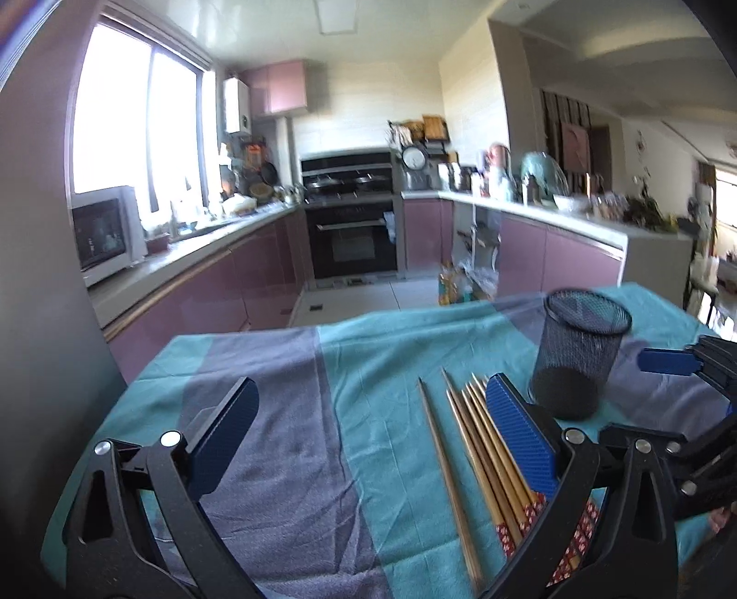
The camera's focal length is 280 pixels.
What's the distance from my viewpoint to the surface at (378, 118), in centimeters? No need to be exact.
245
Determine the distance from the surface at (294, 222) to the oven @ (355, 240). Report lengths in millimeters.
547
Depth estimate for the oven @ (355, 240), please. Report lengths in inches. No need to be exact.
95
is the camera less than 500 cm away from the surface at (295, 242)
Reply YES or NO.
YES
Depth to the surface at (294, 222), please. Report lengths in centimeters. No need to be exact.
226
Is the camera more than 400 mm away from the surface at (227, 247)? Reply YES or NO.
YES
